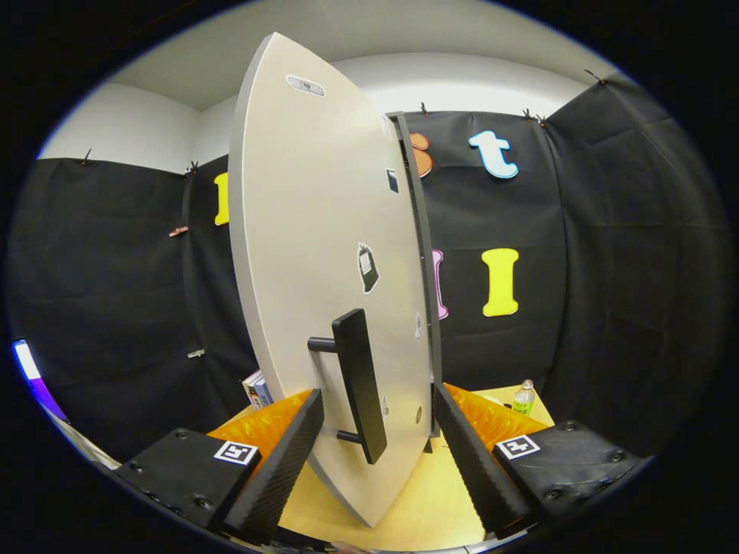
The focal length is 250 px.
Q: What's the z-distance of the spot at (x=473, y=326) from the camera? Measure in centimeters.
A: Roughly 87.5 centimeters from the viewpoint.
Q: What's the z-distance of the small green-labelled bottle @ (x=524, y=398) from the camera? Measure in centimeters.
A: Roughly 46.0 centimeters from the viewpoint.
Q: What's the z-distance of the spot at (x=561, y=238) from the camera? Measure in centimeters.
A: Roughly 75.7 centimeters from the viewpoint.
